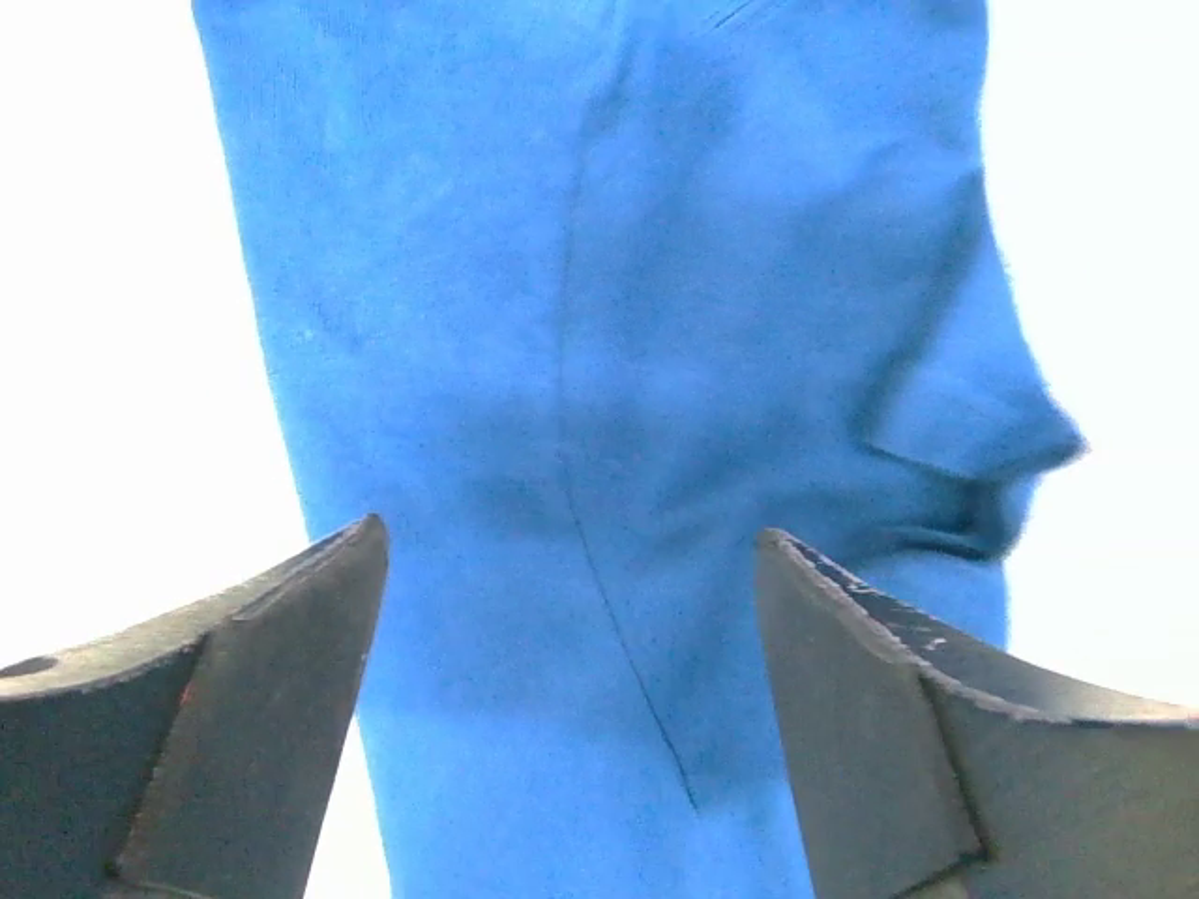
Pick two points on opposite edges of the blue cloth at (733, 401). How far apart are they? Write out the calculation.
Real size ≈ 20.3 cm
Endpoints: (300, 488), (1024, 343)
Size in pixels = √((1024 − 300)² + (488 − 343)²) = 738 px
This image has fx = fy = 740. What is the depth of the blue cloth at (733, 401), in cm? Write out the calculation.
Distance from the camera = focal length × real size / size in pixels = 740 × 20.3 / 738 = 20.4 cm
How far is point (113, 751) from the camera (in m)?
0.07
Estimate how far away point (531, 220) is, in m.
0.19
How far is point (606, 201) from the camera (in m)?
0.19
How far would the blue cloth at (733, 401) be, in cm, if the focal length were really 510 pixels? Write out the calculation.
Distance from the camera = focal length × real size / size in pixels = 510 × 20.3 / 738 = 14.0 cm
